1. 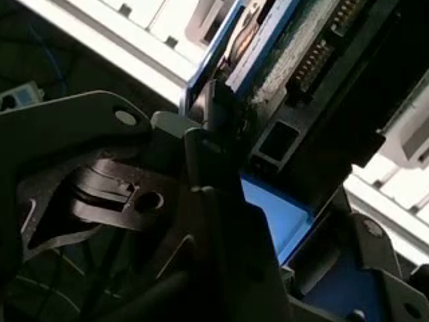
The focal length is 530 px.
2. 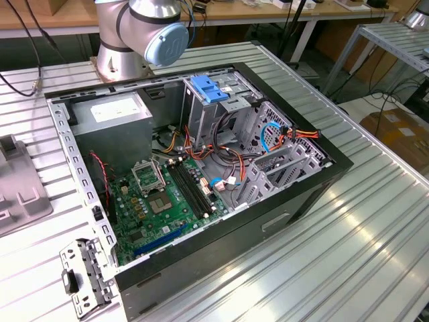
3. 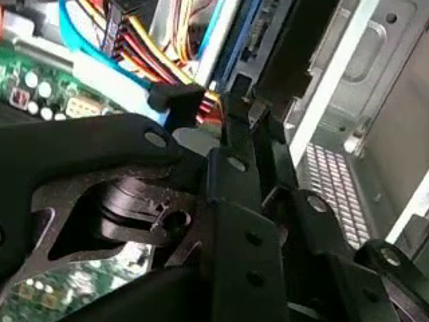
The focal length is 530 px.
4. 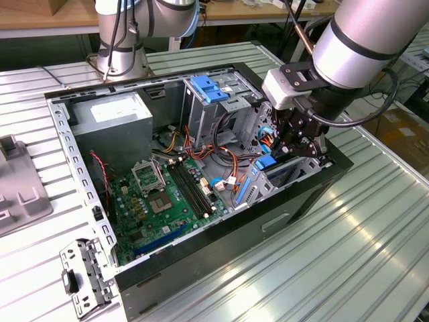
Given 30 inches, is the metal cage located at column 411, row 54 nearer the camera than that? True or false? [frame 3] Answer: true
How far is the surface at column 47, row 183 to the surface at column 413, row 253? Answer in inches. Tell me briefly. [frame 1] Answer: About 16.7 inches apart.
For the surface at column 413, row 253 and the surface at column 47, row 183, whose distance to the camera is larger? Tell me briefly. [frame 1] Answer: Probably the surface at column 413, row 253.
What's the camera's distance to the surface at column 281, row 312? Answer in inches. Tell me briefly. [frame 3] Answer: Roughly 3.1 inches.
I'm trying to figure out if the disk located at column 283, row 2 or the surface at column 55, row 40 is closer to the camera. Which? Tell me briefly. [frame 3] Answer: The disk located at column 283, row 2 is nearer the lens.
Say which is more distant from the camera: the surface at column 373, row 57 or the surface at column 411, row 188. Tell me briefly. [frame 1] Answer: That would be the surface at column 411, row 188.
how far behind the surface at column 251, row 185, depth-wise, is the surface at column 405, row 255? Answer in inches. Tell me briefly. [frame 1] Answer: 13.3 inches more distance.
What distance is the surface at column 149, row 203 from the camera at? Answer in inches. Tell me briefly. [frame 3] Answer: Maybe 4.4 inches.
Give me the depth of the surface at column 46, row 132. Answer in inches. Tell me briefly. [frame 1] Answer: The depth is 3.8 inches.
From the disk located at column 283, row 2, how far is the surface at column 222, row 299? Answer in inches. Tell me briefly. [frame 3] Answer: It comes to 4.5 inches.
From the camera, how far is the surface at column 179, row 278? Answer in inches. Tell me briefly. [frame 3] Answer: About 3.5 inches.
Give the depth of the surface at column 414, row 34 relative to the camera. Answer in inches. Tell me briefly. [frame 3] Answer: Roughly 12.1 inches.
